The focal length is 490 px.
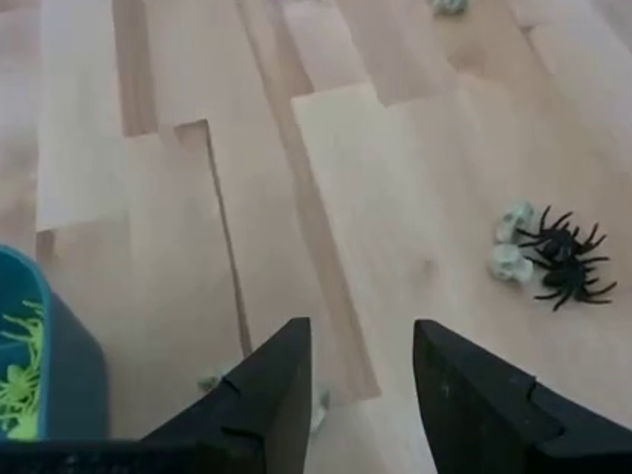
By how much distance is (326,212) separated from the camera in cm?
21.9

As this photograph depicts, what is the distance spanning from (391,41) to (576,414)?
24.3 centimetres

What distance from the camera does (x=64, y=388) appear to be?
0.471 ft

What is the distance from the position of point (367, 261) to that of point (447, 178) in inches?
2.20

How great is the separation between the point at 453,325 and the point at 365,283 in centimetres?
3.8

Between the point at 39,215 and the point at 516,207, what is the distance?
21.5cm

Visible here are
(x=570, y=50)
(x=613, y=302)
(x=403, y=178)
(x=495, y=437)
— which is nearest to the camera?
(x=495, y=437)

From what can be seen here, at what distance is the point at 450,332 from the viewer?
0.10 meters

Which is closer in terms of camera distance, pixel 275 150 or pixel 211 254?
pixel 211 254

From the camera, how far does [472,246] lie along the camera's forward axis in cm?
20.6

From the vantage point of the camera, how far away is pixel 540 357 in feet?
0.59

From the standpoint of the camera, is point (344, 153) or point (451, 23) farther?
point (451, 23)

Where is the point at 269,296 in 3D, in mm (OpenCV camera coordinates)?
(-19, 25, 201)

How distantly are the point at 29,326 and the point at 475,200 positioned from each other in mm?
190

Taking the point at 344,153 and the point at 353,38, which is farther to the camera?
the point at 353,38

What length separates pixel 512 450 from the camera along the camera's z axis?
0.204ft

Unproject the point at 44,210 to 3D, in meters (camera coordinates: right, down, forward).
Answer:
(-0.128, -0.012, 0.231)

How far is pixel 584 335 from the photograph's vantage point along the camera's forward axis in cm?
18.4

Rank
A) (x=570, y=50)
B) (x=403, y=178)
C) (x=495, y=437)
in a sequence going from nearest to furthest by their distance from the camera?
(x=495, y=437)
(x=403, y=178)
(x=570, y=50)

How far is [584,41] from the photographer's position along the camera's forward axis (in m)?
0.26

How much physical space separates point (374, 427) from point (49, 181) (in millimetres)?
190

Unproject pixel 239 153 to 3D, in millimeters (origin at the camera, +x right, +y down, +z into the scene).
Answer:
(-37, -40, 239)

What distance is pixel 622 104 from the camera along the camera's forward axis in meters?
0.24
